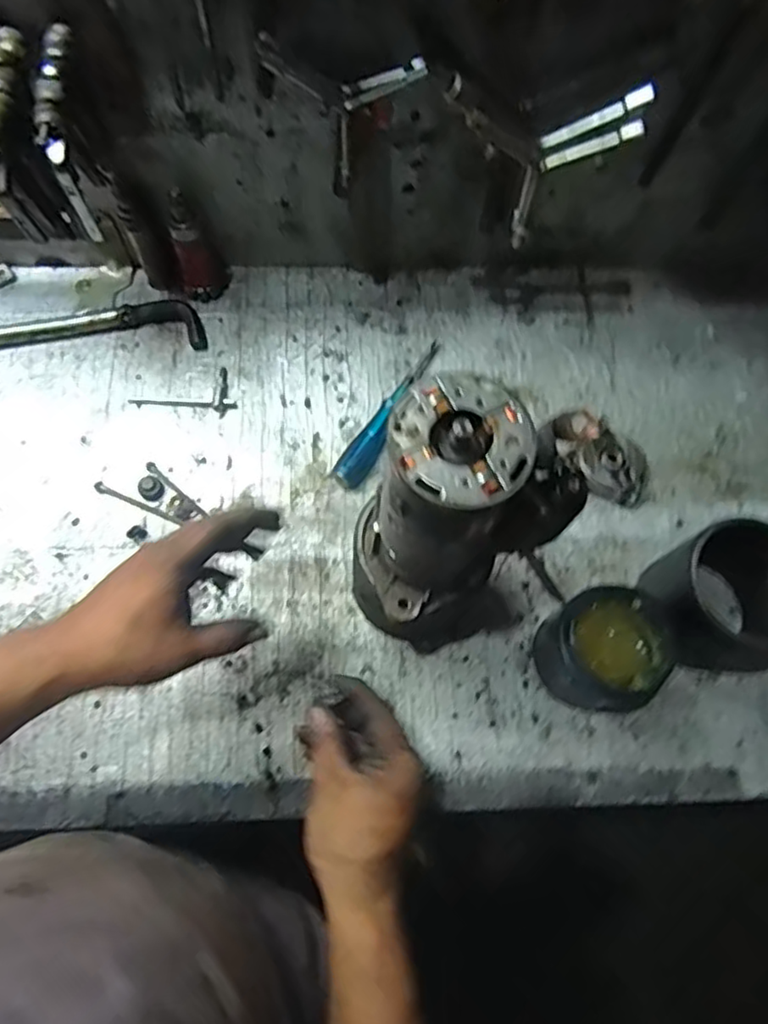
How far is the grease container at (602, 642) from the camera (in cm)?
54.0
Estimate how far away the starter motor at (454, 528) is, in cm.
40.1
